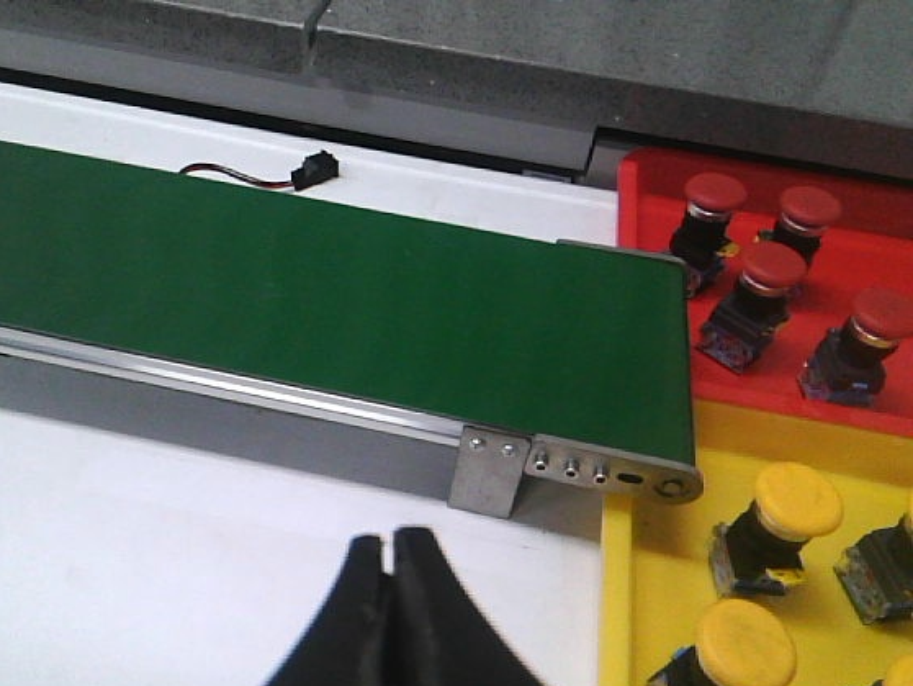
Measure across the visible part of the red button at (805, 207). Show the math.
Physical size: about 3.5 cm
Opposite edges: (781, 207), (840, 207)
Apparent size = 840 - 781 = 59 px
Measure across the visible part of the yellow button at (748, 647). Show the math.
Physical size: about 3.7 cm
Opposite edges: (696, 647), (794, 647)
Apparent size = 794 - 696 = 98 px
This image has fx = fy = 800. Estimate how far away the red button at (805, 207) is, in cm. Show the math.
Distance = focal length * physical size / apparent size = 800 * 3.5 / 59 = 47.5 cm
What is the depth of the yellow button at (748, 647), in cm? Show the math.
Distance = focal length * physical size / apparent size = 800 * 3.7 / 98 = 30.2 cm
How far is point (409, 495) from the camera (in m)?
0.443
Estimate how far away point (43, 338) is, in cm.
41.2
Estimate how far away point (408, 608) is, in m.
0.090
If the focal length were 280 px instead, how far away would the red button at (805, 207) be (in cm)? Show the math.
Distance = focal length * physical size / apparent size = 280 * 3.5 / 59 = 16.6 cm
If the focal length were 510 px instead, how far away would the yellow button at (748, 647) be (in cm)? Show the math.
Distance = focal length * physical size / apparent size = 510 * 3.7 / 98 = 19.3 cm
